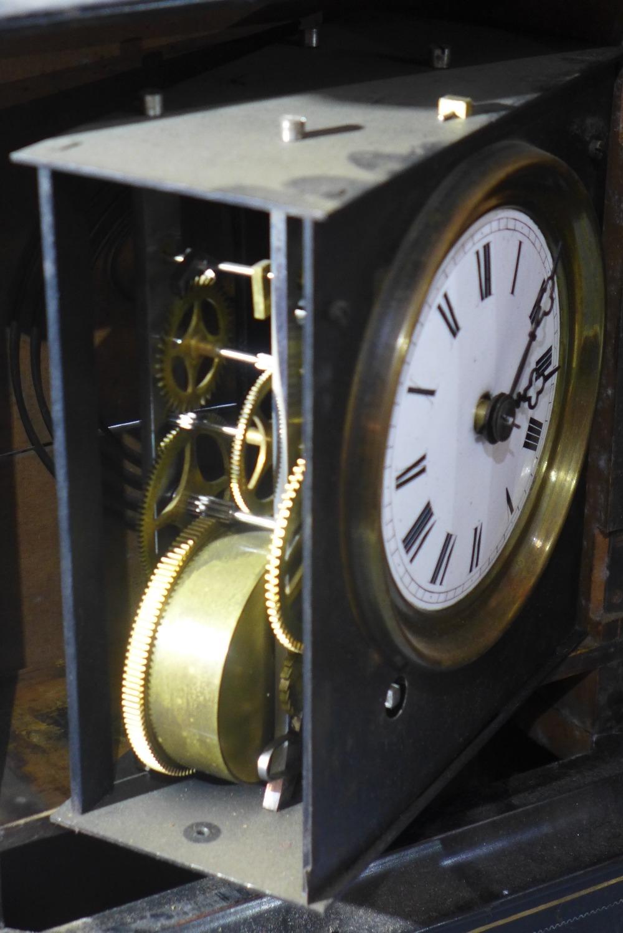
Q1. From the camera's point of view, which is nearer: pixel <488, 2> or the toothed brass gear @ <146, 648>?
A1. The toothed brass gear @ <146, 648>

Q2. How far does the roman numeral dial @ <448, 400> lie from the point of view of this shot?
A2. Approximately 54.9 centimetres

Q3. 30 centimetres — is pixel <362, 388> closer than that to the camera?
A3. No

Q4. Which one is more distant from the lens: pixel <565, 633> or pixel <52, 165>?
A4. Pixel <565, 633>

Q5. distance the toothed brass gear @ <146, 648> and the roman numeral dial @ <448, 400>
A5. Approximately 10.4 centimetres

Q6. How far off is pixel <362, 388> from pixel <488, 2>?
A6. Approximately 19.7 centimetres

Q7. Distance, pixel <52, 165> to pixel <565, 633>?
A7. Approximately 26.0 centimetres

